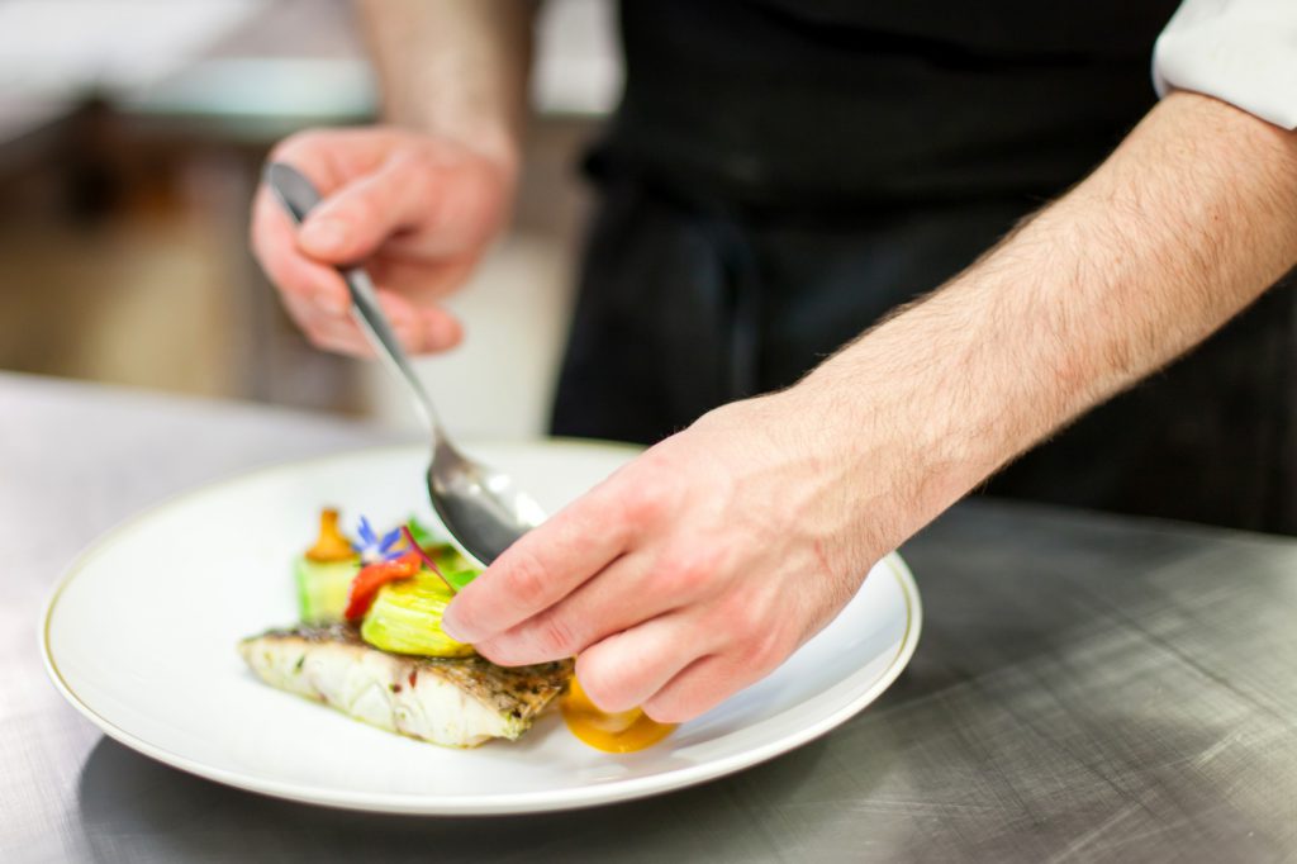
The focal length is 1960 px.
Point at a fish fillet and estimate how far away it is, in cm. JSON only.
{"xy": [405, 684], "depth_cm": 64.8}
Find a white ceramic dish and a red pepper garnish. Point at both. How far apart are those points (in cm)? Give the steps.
White ceramic dish: pixel (319, 754), depth ≈ 63.7 cm
Red pepper garnish: pixel (378, 582), depth ≈ 68.7 cm
Gap across the image ≈ 5.4 cm
Depth gap = 68.7 - 63.7 = 5.0 cm
Distance = √(gap across the image² + depth gap²) = √(5.4² + 5.0²) = 7.4 cm
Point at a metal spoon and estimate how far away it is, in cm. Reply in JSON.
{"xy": [451, 474], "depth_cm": 73.3}
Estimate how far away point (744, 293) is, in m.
0.949
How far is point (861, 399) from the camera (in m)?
0.616
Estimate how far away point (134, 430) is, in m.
0.945
